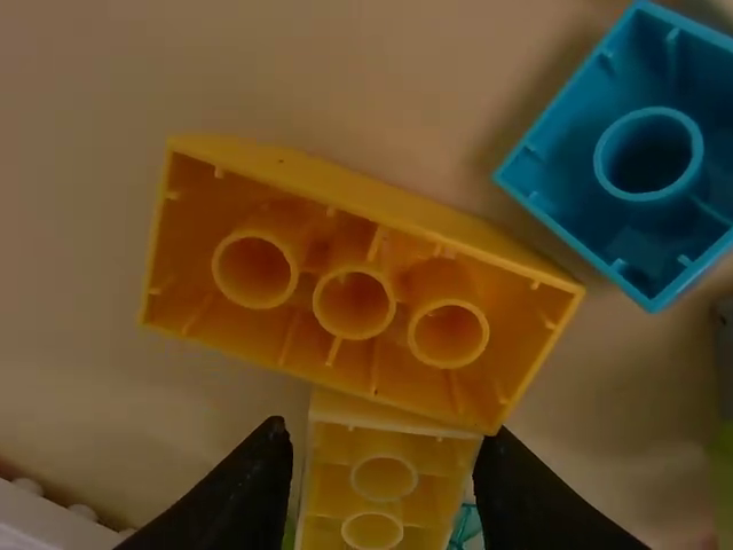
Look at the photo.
Distance from the long yellow block at column 345, row 193 to the teal block at column 573, row 138? Tell me briefly.
Around 3.8 cm.
Distance from the spot at column 557, row 361 to the spot at column 646, row 499? Tell me briefly.
Around 5.6 cm.
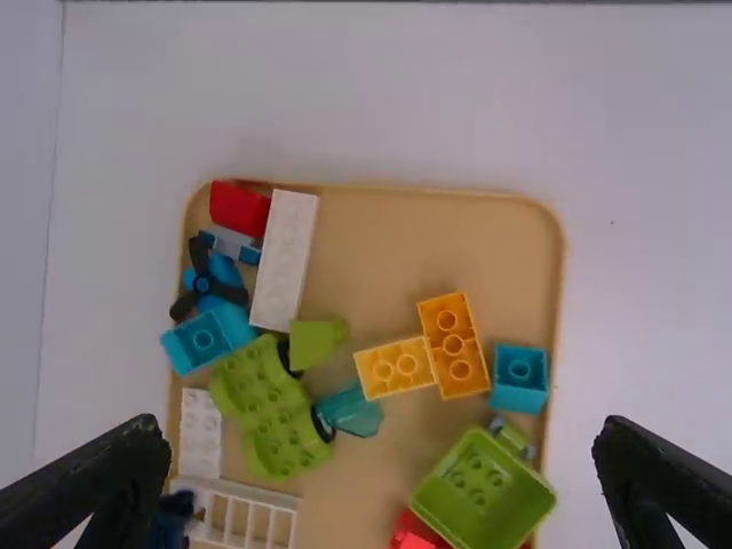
Distance from the long white block at column 284, row 262 to the small teal block at column 520, row 378? Tell me briefly.
Around 17.5 cm.
Distance from the spot at column 408, row 211 to the spot at column 50, row 241? Tell me briefly.
Around 29.1 cm.
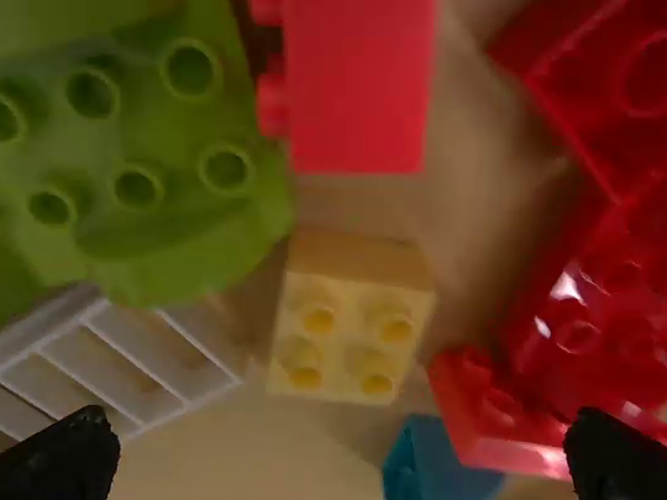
Distance from the red brick at column 357, row 69 to the pale yellow four-stud block at column 352, row 315? Tell me briefly.
Around 5.3 cm.
Distance from the spot at column 276, row 483 to the blue brick at column 429, row 496? Tell me briefly.
Around 6.3 cm.
